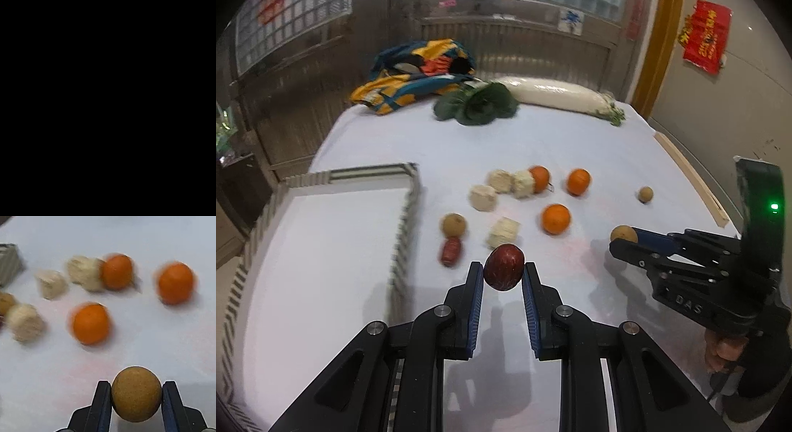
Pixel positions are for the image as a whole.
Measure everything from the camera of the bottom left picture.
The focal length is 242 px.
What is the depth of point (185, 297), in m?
0.18
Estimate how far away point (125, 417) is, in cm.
11.2
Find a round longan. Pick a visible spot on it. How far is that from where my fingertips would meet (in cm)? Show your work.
Where the fingertips would meet: pixel (134, 395), depth: about 12.9 cm
Round longan: pixel (136, 399), depth: about 10.7 cm
Forward = object depth - fingertip depth = 10.7 - 12.9 = -2.2 cm
Right of the fingertips: about 0.1 cm
Down from the fingertips: about -0.4 cm
Total distance = sqrt(forward^2 + right^2 + down^2) = sqrt((-2.2)^2 + 0.1^2 + (-0.4)^2) = 2.2 cm
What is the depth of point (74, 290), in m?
0.23
